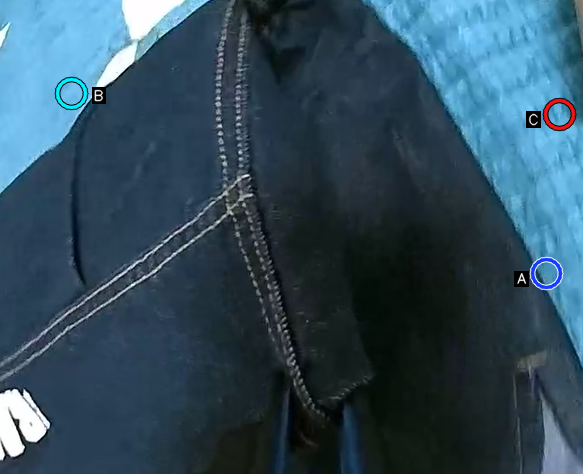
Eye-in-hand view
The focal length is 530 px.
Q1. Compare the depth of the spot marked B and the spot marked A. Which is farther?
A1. the spot marked B

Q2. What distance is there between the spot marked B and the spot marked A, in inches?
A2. roughly 12.5 inches

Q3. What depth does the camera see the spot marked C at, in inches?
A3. About 7.6 inches from the camera.

